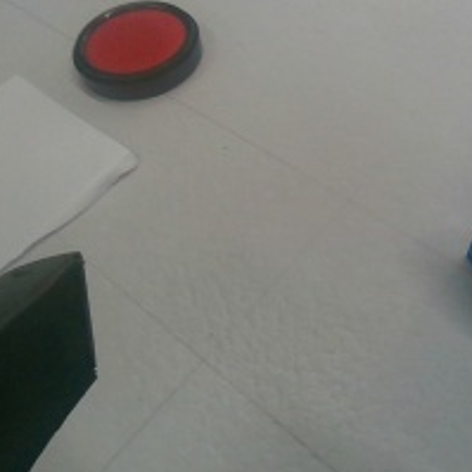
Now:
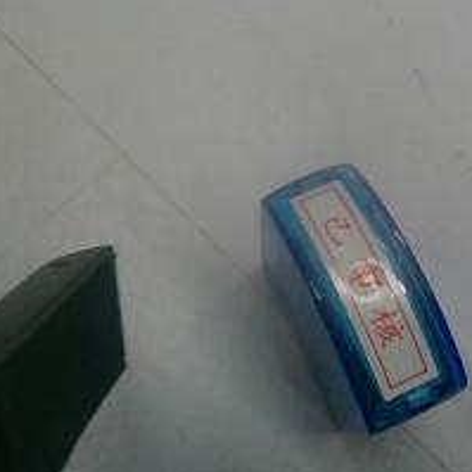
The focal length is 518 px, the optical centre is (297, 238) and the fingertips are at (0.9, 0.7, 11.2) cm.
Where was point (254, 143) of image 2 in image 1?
[434, 182]
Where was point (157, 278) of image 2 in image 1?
[396, 273]
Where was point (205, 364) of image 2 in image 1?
[446, 323]
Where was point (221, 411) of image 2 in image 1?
[466, 352]
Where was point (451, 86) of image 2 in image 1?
out of view
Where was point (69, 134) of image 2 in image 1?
[307, 192]
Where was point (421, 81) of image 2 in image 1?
out of view
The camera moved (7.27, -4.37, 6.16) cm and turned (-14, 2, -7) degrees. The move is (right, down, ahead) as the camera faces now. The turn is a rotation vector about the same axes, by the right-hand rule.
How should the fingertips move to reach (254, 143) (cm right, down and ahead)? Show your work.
Same point in image 1: (434, 182)
Lens distortion: small
Corrected for the turn = (434, 182) rotated by (14, -2, 7) degrees = (436, 67)
Parallax in x = 436 - 254 = 182 px
Pixels from centre = 436 - 297 = 139 px
Depth = (focal length * move right - pixels from centre * move ahead) / parallax = (518 * 7.27 - 139 * 6.16) / 182 = (3765.86 - 856.24) / 182 = 2909.62 / 182 = 16.0 cm
Right of the camera = (x - centre x) * depth / focal length = (254 - 297) * 16.0 / 518 = -1.3 cm
Down from the camera = (y - centre y) * depth / focal length = (143 - 238) * 16.0 / 518 = -2.9 cm
Offset = (right, down, depth) - fingertips = (-1.3, -2.9, 16.0) - (0.9, 0.7, 11.2) = (-2.2, -3.6, 4.8) cm
Between the fingers? no
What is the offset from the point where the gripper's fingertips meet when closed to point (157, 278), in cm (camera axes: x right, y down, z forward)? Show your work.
Same point in image 1: (396, 273)
Lens distortion: small
Corrected for the turn = (396, 273) rotated by (14, -2, 7) degrees = (381, 157)
Parallax in x = 381 - 157 = 224 px
Pixels from centre = 381 - 297 = 84 px
Depth = (focal length * move right - pixels from centre * move ahead) / parallax = (518 * 7.27 - 84 * 6.16) / 224 = (3765.86 - 517.44) / 224 = 3248.42 / 224 = 14.5 cm
Right of the camera = (x - centre x) * depth / focal length = (157 - 297) * 14.5 / 518 = -3.9 cm
Down from the camera = (y - centre y) * depth / focal length = (278 - 238) * 14.5 / 518 = 1.1 cm
Offset = (right, down, depth) - fingertips = (-3.9, 1.1, 14.5) - (0.9, 0.7, 11.2) = (-4.8, 0.4, 3.3) cm
Between the fingers? no
